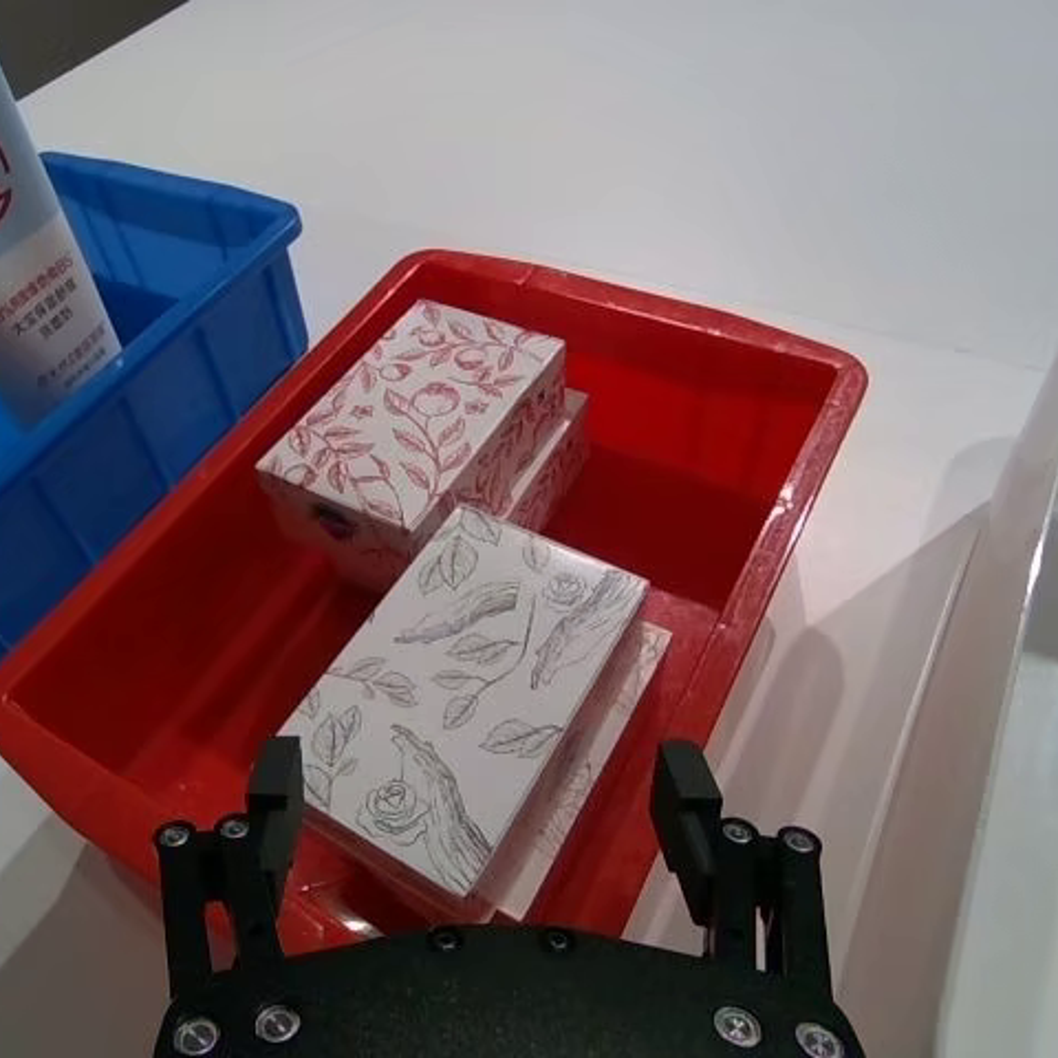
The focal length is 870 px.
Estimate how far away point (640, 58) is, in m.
0.624
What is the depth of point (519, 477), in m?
0.327
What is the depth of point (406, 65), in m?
0.658
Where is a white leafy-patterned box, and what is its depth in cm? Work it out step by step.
Location: (433, 728)
Edges: (368, 859), (538, 535)
Size in the image = sqrt((538 - 368)**2 + (859 - 535)**2) = 366 px
True size ~ 10.8 cm
Distance = focal length * true size / size in the image = 870 * 10.8 / 366 = 25.7 cm
